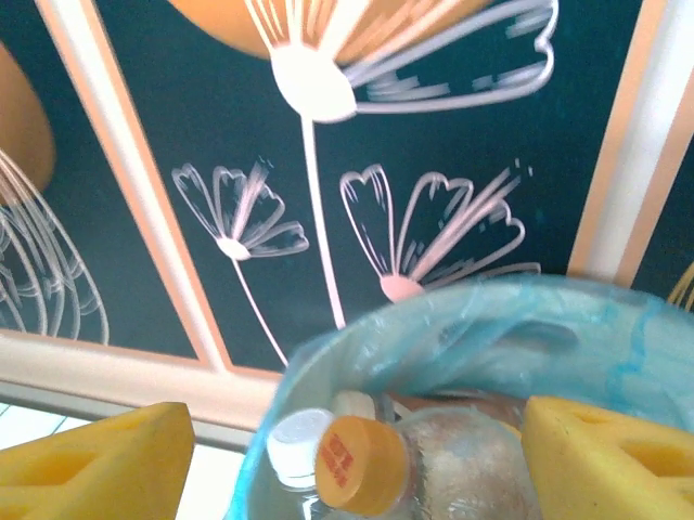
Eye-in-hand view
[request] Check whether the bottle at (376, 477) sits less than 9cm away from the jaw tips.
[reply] Yes.
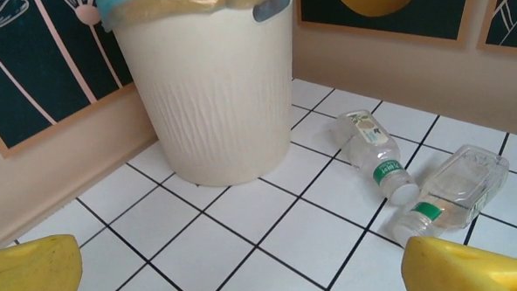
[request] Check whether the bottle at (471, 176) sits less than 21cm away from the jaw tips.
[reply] No.
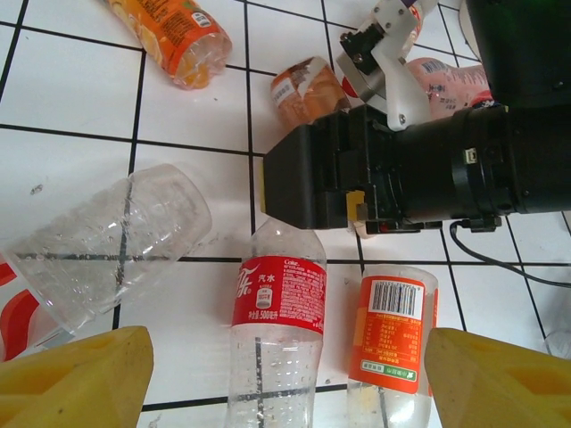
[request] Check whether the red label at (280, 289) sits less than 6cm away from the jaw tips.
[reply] No.
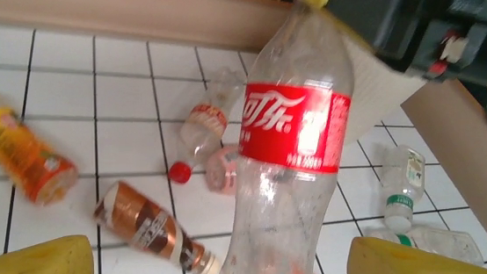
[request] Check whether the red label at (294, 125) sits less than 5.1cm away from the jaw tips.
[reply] No.
